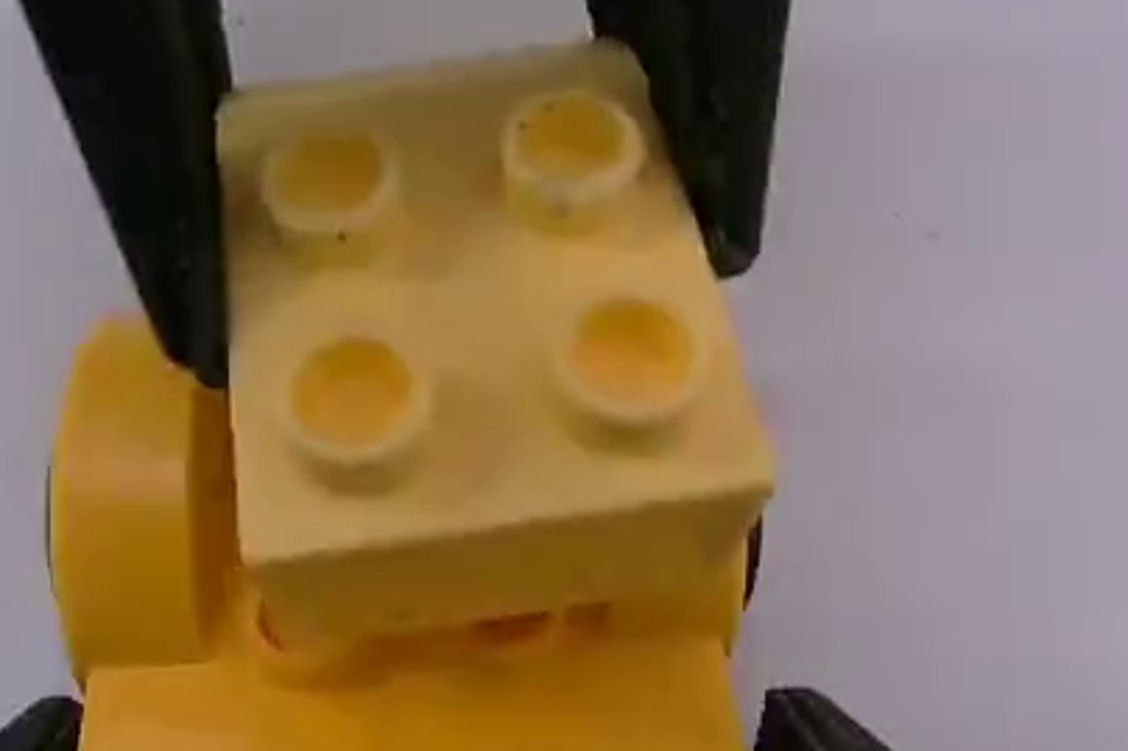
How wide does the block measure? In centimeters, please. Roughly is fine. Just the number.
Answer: 3
